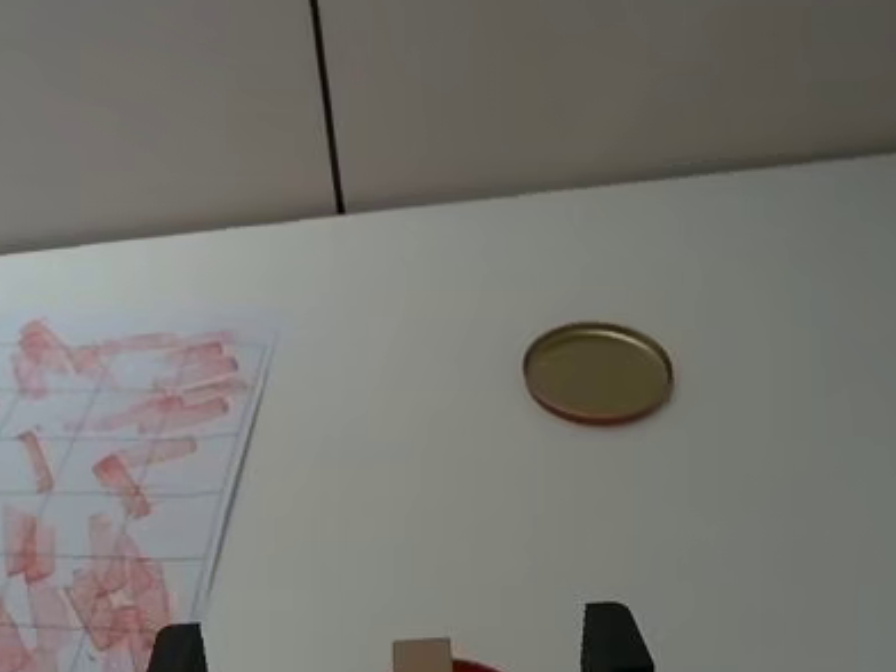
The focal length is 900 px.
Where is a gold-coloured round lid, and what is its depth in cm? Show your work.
Pixel: (597, 371)
Endpoints: (524, 374), (673, 374)
Span in the image = 673 - 524 = 149 px
Physical span ~ 6.4 cm
Distance = focal length * physical span / span in the image = 900 * 6.4 / 149 = 38.7 cm
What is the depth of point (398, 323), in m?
0.44
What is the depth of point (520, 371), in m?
0.41
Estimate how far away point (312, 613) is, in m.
0.33
